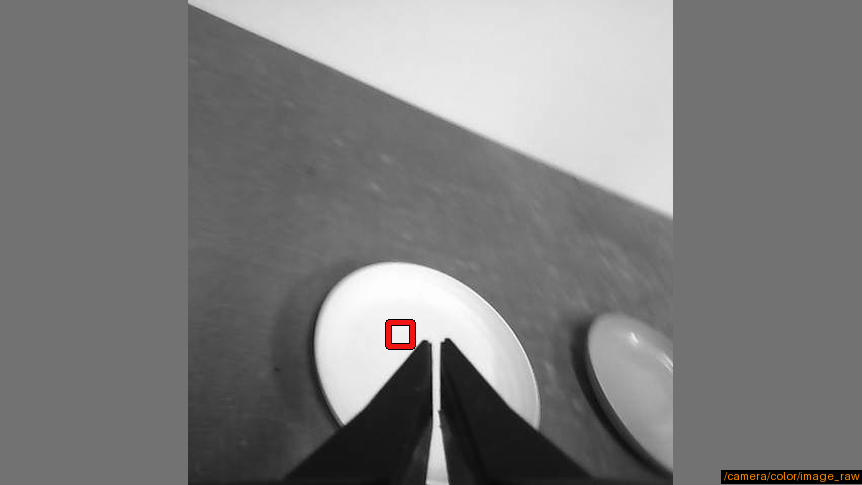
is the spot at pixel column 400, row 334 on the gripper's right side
No
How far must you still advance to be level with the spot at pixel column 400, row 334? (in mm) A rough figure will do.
245 millimetres
